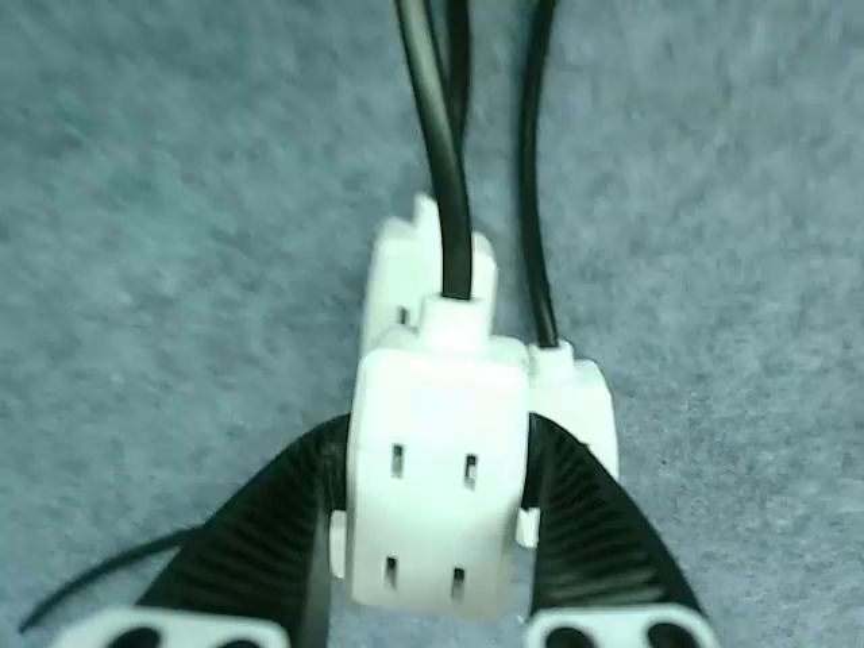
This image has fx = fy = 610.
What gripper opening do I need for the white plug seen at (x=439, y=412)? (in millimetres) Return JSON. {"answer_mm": 30}
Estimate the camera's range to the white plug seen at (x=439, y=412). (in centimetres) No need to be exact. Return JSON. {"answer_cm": 10}
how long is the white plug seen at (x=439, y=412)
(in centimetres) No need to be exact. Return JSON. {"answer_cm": 6}
